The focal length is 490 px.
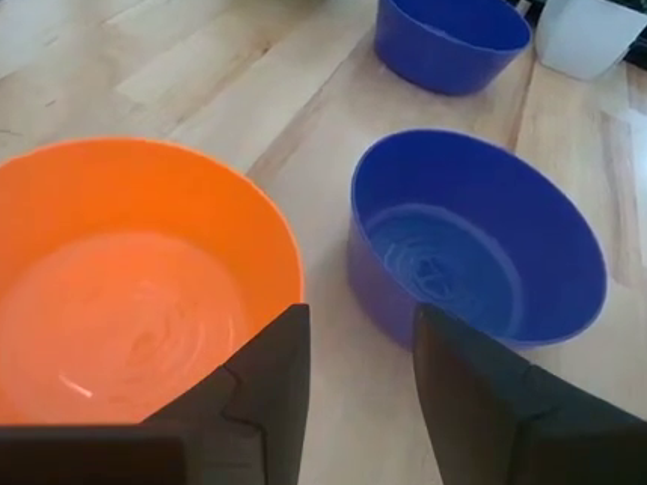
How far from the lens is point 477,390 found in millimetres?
73

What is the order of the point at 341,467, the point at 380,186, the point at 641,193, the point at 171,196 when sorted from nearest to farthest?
the point at 341,467, the point at 171,196, the point at 380,186, the point at 641,193

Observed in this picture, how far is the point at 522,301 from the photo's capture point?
0.242 metres

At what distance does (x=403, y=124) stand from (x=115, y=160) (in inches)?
7.69

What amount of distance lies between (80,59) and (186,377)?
0.205 metres

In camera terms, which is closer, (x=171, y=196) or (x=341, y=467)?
(x=341, y=467)

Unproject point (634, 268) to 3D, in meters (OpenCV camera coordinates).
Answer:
(0.187, 0.016, 0.293)

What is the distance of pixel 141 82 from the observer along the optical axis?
281 millimetres

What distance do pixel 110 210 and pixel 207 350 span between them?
2.75 inches

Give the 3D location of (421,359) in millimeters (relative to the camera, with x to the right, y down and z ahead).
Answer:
(20, 23, 98)

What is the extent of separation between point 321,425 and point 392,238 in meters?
0.105

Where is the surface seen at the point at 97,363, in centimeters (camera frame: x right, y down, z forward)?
(-8.1, 4.3, 17.4)

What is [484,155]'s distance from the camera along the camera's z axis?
25.1 centimetres

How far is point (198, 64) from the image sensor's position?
1.003ft

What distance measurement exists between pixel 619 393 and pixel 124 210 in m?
0.240

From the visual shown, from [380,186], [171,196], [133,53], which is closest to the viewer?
[171,196]

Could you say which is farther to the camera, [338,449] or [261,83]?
[261,83]

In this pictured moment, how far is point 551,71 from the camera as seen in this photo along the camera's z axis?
433mm

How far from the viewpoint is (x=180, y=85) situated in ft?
0.946

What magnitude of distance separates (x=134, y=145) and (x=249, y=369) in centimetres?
14.2

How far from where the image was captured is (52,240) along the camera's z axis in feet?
0.623

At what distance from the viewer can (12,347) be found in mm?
168

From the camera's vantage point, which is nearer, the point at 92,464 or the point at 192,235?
the point at 92,464
